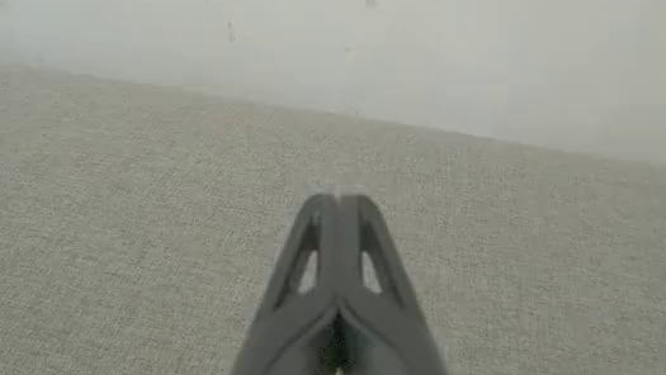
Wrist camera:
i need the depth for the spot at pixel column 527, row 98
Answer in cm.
54.5 centimeters
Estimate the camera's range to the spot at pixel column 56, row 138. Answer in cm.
39.1 centimeters
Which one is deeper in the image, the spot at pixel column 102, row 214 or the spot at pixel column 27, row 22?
the spot at pixel column 27, row 22
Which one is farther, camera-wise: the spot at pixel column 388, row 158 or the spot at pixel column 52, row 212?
the spot at pixel column 388, row 158
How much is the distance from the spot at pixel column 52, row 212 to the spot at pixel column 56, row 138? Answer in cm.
7.9 centimeters
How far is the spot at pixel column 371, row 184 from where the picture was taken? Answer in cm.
37.9 centimeters
